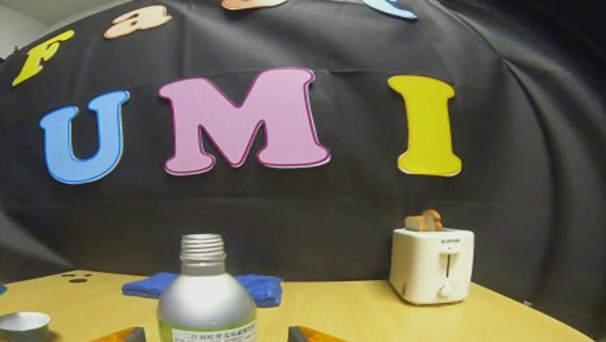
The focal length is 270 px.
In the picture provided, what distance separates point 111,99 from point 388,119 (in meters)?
0.675

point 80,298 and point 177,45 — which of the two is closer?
point 80,298

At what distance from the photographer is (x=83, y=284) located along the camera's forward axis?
429 millimetres

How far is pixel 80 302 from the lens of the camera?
32.5 centimetres

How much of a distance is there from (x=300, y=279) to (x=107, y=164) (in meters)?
0.569

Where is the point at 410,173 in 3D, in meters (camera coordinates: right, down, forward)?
(0.261, -0.013, 0.600)

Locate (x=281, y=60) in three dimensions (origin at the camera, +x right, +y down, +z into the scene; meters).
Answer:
(-0.024, -0.312, 0.598)

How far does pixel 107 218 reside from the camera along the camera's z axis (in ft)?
1.783

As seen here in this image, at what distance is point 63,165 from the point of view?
0.513m

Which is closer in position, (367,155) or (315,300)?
(315,300)

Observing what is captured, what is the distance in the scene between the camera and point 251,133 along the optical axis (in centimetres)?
57.7

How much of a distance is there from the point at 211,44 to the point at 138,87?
0.743 feet

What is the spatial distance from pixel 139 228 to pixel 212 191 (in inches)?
8.53

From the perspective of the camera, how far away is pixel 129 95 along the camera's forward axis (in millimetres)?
562

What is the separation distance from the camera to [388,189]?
599 mm

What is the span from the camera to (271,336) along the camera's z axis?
300mm

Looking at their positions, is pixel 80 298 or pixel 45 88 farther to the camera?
pixel 45 88

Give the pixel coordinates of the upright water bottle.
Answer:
(207, 329)
